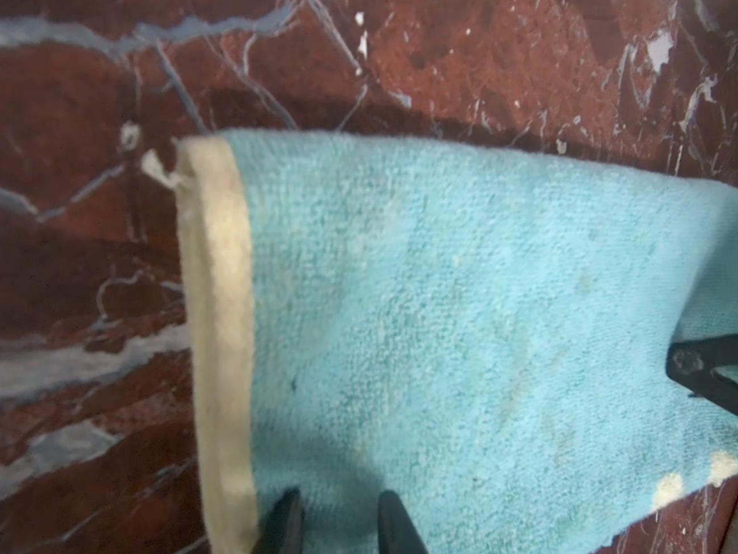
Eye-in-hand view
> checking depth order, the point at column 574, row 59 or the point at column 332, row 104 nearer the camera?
The point at column 332, row 104
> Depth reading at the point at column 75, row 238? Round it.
About 7 cm
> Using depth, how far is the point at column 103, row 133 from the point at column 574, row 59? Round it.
About 15 cm
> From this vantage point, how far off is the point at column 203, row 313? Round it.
About 7 cm
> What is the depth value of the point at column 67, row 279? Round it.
About 7 cm
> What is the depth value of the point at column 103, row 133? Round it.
About 7 cm
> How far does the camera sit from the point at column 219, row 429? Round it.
About 8 cm
